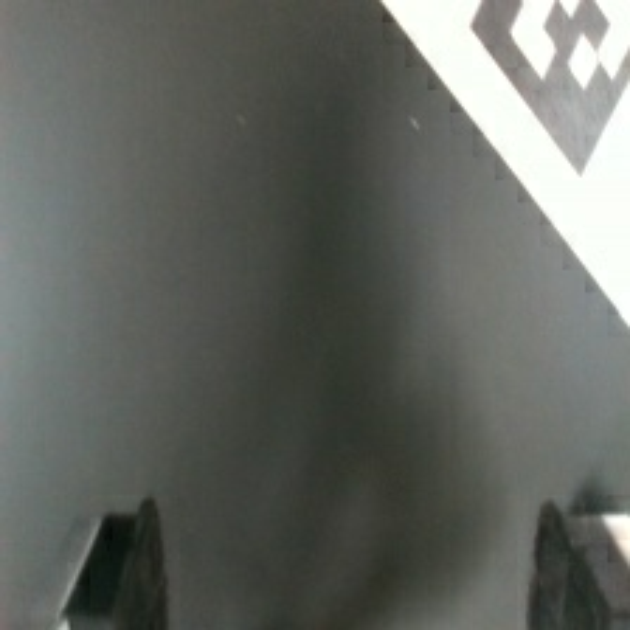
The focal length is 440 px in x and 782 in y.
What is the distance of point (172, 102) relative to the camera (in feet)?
0.440

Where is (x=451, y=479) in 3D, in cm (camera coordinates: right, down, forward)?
(4.9, 3.5, 16.5)

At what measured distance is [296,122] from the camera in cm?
13.6

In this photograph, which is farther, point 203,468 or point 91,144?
point 203,468

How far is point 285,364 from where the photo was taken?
0.503 feet

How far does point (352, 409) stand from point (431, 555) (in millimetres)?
48

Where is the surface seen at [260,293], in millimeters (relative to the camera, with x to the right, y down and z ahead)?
(-20, -3, 148)

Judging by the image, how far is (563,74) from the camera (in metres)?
0.136

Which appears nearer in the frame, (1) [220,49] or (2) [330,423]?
(1) [220,49]

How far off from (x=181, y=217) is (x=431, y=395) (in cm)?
9.2

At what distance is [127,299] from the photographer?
0.147 metres

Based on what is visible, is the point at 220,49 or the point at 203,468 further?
the point at 203,468

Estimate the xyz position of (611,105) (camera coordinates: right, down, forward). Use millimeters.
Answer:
(91, -36, 138)

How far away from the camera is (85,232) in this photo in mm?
142

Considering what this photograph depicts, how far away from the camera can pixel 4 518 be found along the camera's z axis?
16.3cm

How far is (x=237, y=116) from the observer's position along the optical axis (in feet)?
0.445

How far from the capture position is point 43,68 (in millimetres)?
131

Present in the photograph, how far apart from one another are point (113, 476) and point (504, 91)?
151 mm

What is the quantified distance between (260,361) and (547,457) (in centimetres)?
10.7

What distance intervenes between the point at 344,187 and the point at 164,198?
0.186 feet

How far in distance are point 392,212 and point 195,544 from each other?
10.0cm
